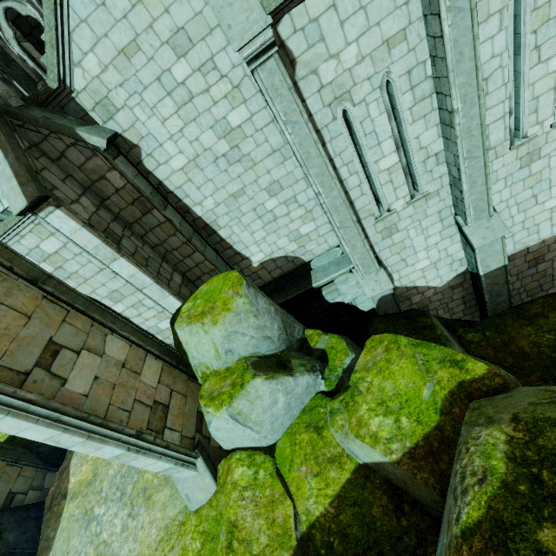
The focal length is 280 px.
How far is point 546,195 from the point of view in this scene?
7613 millimetres

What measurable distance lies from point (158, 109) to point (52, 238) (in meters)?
3.89

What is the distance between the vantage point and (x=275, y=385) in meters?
5.45

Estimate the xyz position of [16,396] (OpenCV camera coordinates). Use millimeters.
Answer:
(-3336, 1515, 3553)

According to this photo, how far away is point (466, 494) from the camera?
9.23 feet

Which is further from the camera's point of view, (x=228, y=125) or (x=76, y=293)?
(x=228, y=125)

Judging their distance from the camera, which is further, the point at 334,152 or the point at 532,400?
the point at 334,152

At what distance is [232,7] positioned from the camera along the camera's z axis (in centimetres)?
452

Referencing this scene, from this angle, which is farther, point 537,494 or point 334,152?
point 334,152

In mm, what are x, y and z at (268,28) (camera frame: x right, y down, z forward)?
(-139, -3808, 4238)

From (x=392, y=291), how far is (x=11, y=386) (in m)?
8.32

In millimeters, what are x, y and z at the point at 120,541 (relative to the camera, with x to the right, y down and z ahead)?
(-3585, 5994, 6320)

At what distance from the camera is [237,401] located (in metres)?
5.20

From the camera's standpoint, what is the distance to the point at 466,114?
563 centimetres

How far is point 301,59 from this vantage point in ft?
17.1

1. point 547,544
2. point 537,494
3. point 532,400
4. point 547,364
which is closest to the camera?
point 547,544

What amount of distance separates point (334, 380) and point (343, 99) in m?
6.04

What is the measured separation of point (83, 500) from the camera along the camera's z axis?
302 inches

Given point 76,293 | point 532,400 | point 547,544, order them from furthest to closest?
point 76,293 > point 532,400 > point 547,544

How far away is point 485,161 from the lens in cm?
630

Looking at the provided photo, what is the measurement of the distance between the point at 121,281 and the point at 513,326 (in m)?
11.1

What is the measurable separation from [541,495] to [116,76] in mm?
9122

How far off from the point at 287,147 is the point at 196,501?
8.33 meters
